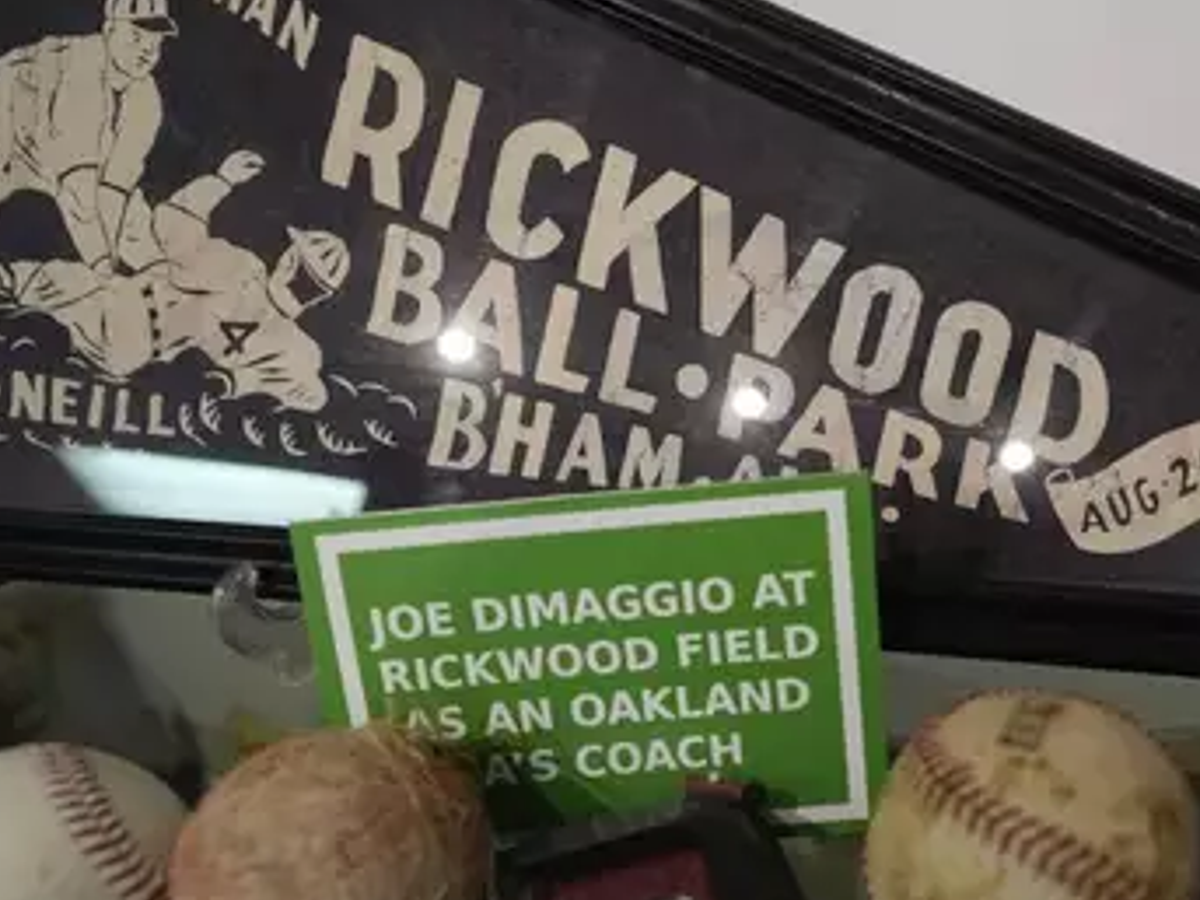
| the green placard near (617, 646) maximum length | 12.3 centimeters |
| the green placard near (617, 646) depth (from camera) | 48.9 centimeters |
